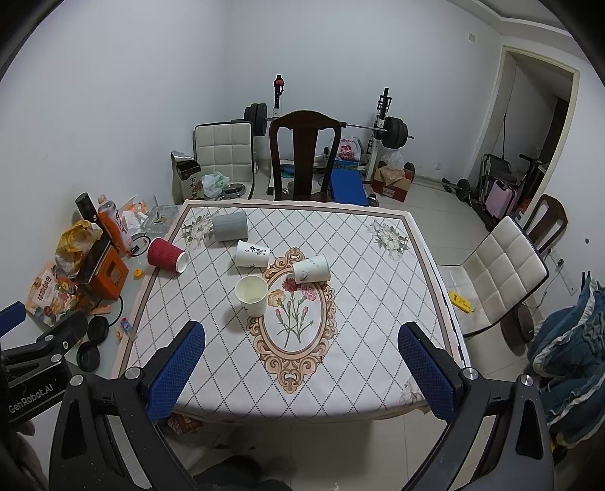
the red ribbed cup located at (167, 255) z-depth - 580 mm
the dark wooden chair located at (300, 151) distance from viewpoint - 1318 mm
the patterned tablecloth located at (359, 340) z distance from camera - 529 mm
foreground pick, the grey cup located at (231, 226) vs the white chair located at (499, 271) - the grey cup
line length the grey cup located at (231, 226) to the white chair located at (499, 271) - 1225 mm
